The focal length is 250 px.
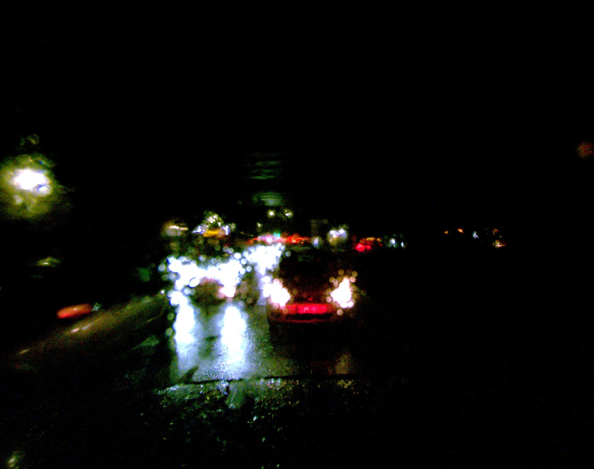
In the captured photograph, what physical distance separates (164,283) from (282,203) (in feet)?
56.6

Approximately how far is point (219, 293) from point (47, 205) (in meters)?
10.4

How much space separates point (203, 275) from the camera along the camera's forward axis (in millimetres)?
8203

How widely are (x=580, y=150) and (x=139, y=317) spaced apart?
5.82 metres

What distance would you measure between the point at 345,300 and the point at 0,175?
14150 mm

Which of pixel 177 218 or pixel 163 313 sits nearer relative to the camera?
pixel 163 313

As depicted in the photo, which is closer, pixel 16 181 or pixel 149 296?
pixel 149 296

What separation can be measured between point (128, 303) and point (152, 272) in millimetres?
1113

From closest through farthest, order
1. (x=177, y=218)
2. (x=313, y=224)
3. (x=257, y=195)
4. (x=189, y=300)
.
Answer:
(x=189, y=300) → (x=257, y=195) → (x=177, y=218) → (x=313, y=224)

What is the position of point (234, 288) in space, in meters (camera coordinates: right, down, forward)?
(-2.06, 1.80, 8.53)

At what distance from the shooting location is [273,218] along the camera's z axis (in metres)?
80.4

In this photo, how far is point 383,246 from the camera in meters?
53.0

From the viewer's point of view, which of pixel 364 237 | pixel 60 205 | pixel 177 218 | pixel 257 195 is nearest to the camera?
pixel 60 205

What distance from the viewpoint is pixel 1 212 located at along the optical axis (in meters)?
10.6

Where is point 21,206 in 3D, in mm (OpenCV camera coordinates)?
(-11481, -1170, 11355)

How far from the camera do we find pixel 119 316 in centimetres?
327

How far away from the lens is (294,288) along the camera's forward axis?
4.76 metres

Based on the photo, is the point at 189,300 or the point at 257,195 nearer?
the point at 189,300

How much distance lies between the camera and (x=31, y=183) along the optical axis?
464 inches

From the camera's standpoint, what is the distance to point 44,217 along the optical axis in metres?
12.2

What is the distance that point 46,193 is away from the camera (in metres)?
12.4

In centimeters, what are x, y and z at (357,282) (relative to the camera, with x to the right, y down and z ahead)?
(236, 184, 965)

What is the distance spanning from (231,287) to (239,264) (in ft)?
4.19
